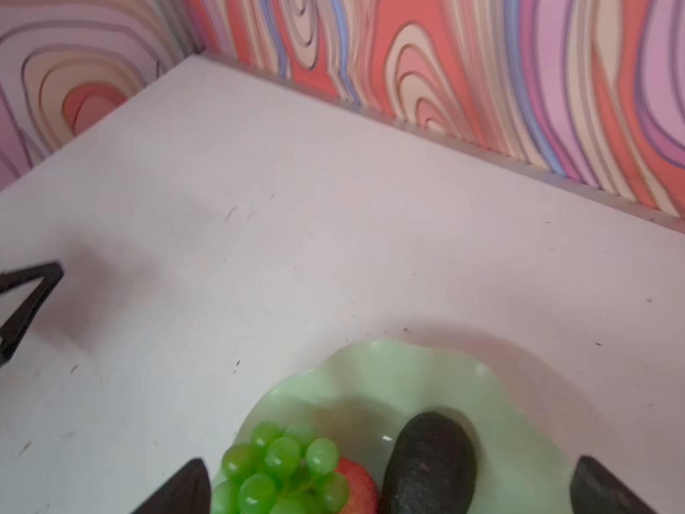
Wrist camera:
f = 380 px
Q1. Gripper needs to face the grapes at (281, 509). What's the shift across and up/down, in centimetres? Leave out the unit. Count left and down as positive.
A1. +5.3, +10.1

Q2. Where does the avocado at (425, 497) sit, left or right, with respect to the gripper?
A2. right

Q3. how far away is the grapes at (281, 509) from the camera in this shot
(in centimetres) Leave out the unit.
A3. 18.8

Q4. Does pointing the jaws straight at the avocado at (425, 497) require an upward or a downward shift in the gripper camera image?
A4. down

